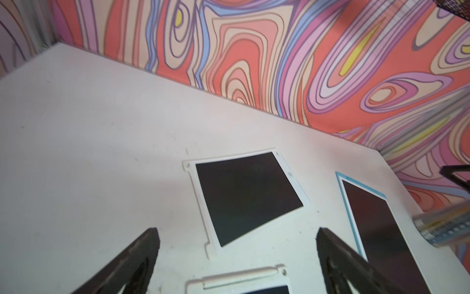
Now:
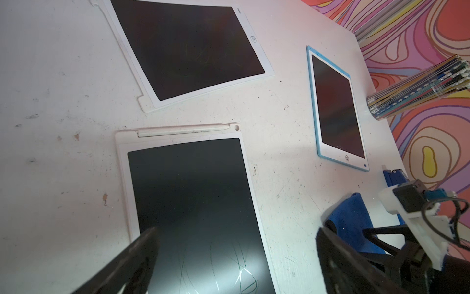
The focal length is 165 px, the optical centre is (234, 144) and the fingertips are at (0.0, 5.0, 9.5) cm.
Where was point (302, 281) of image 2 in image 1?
out of view
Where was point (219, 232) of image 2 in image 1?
out of view
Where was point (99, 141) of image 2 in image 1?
[175, 292]
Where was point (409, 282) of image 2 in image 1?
out of view
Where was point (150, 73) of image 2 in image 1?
[215, 220]
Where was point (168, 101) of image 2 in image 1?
[227, 246]
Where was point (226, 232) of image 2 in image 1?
out of view
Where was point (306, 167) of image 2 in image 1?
out of view
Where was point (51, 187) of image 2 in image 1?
out of view
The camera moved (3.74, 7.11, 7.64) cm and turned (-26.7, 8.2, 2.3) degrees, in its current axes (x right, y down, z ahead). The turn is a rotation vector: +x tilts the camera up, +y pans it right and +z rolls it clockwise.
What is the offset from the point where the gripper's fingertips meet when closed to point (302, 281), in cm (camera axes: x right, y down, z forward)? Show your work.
In image 1: out of view, so can't triangulate
Depth by eye ≈ 23.6 cm
Right of the camera ≈ 9.8 cm
Down from the camera ≈ 18.4 cm
Offset = (right, down, depth) - fingertips = (9.8, 18.4, 23.6) - (0.0, 5.0, 9.5) = (9.8, 13.4, 14.1) cm
Would closing now pinch that exact spot? no
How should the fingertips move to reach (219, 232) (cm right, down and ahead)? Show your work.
In image 1: out of view, so can't triangulate
Depth by eye ≈ 19.9 cm
Right of the camera ≈ -1.8 cm
Down from the camera ≈ 10.0 cm
Offset = (right, down, depth) - fingertips = (-1.8, 10.0, 19.9) - (0.0, 5.0, 9.5) = (-1.8, 5.0, 10.4) cm
Would closing now pinch that exact spot? no
